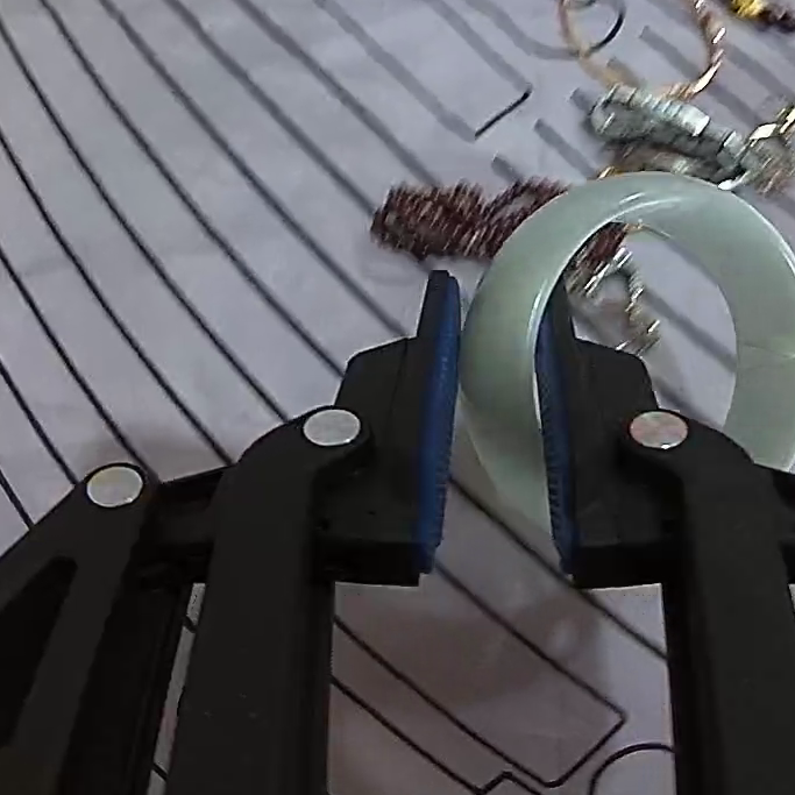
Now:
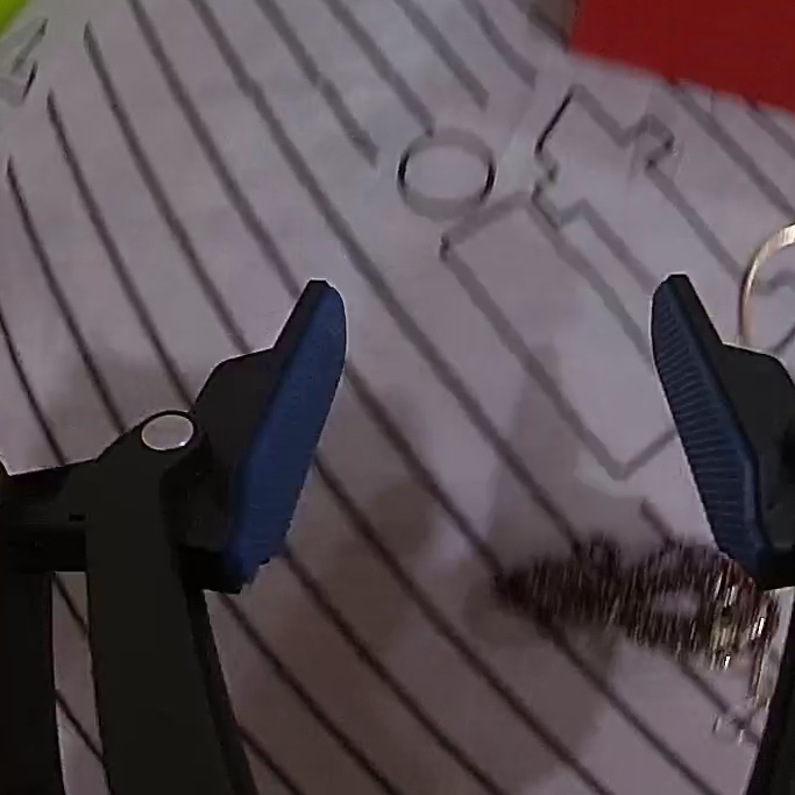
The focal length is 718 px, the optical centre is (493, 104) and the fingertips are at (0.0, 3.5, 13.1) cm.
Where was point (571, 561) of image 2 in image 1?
[433, 200]
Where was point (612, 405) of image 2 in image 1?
[460, 87]
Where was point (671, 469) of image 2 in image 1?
[514, 129]
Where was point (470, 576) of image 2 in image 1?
[351, 220]
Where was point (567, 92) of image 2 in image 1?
out of view
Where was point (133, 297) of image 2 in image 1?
[87, 67]
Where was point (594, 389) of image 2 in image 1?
[442, 77]
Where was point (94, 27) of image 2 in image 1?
out of view
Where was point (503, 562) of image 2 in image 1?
[375, 207]
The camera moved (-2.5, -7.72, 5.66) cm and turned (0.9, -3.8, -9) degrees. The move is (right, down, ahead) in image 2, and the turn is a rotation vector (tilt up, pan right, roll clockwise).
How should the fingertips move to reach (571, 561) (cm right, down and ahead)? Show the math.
Match in image 1: (433, 200)
Lens distortion: too large to triangulate
Depth: about 14.2 cm
Right of the camera: about 1.8 cm
Down from the camera: about 10.7 cm
From the fingertips = (right, down, depth) - fingertips = (1.8, 10.7, 14.2) - (0.0, 3.5, 13.1) = (1.8, 7.2, 1.1) cm
Between the fingers? no
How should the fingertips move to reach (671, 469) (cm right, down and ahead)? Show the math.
Match in image 1: (514, 129)
Lens distortion: too large to triangulate
Depth: about 15.8 cm
Right of the camera: about 4.4 cm
Down from the camera: about 9.1 cm
From the fingertips = (right, down, depth) - fingertips = (4.4, 9.1, 15.8) - (0.0, 3.5, 13.1) = (4.4, 5.6, 2.7) cm
Between the fingers? no
